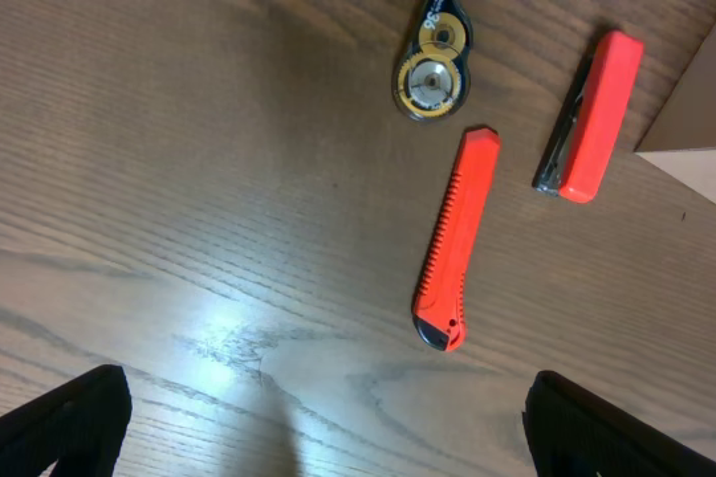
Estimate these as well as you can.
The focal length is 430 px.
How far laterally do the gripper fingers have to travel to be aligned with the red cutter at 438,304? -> 7.5 centimetres right
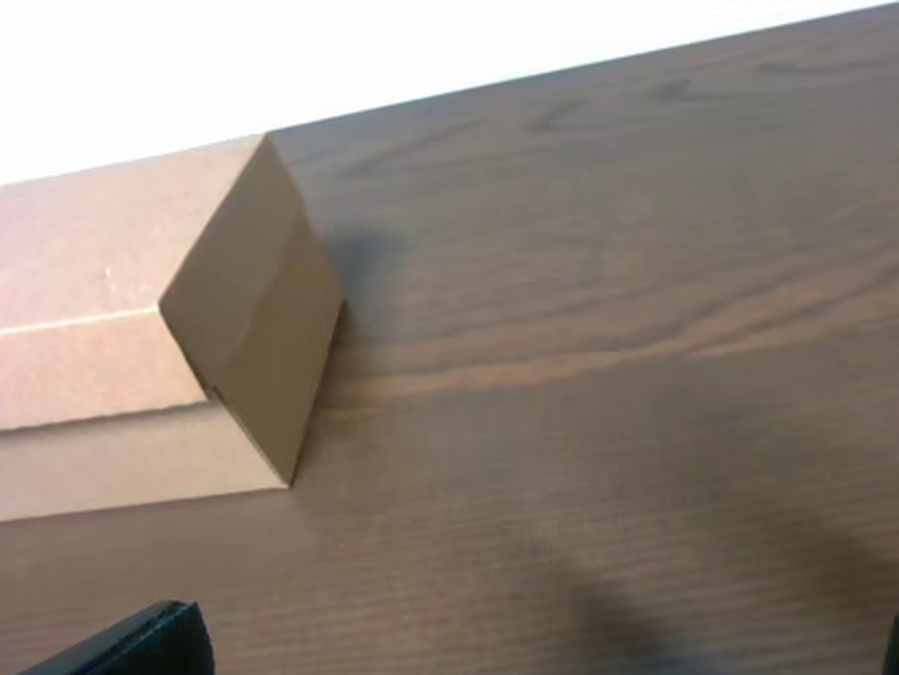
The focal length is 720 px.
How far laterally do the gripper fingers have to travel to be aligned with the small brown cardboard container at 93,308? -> 15.3 centimetres left
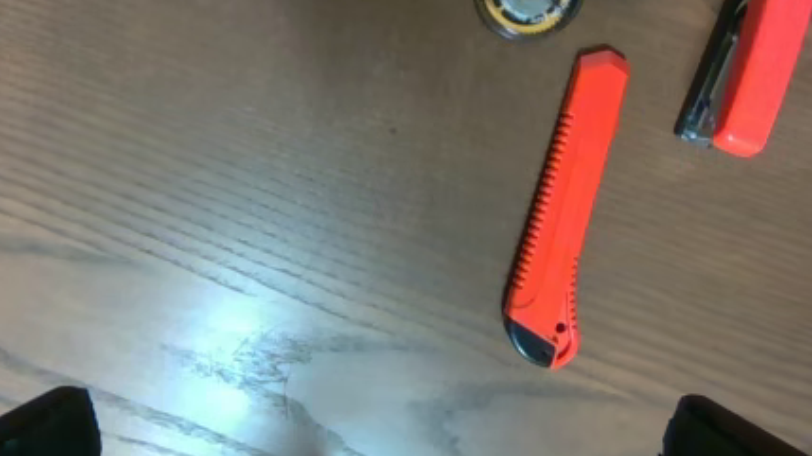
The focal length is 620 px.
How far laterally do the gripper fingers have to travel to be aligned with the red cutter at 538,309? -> 7.5 centimetres right
